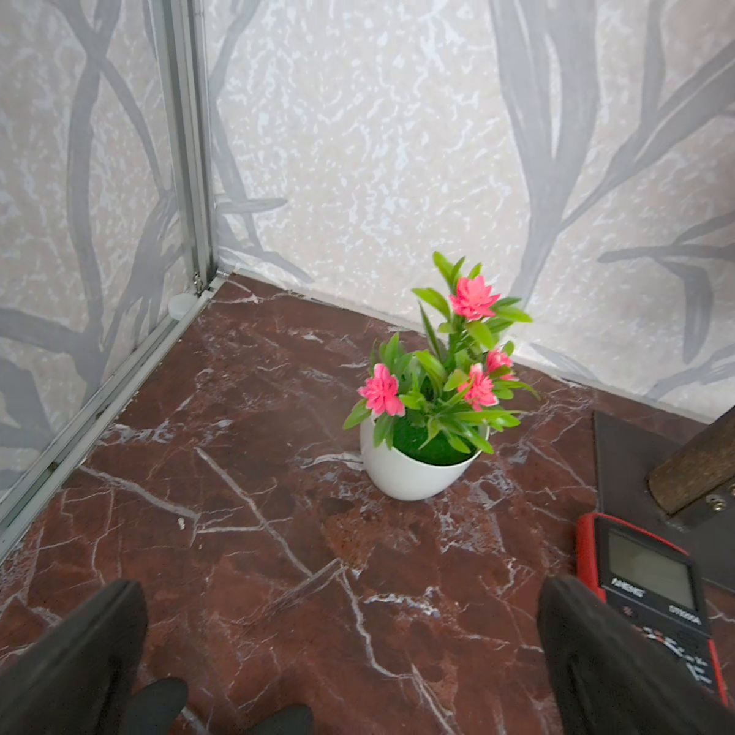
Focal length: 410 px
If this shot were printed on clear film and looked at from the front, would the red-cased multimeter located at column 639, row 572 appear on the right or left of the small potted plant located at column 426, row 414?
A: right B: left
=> A
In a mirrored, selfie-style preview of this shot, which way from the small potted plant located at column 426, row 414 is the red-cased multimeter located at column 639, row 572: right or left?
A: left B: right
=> A
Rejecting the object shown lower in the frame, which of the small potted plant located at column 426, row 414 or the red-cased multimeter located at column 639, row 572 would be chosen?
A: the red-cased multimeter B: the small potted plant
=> B
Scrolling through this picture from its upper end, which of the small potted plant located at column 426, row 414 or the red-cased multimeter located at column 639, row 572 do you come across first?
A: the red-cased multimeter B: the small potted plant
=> B
